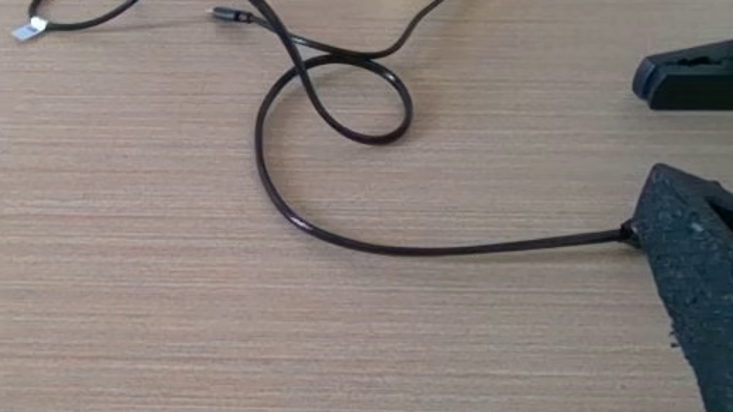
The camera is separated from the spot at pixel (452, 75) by 47 cm.
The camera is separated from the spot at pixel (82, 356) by 33 cm.
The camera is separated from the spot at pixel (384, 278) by 37 cm.
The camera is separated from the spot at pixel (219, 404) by 32 cm.
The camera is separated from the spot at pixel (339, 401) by 33 cm.
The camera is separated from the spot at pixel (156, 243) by 37 cm.
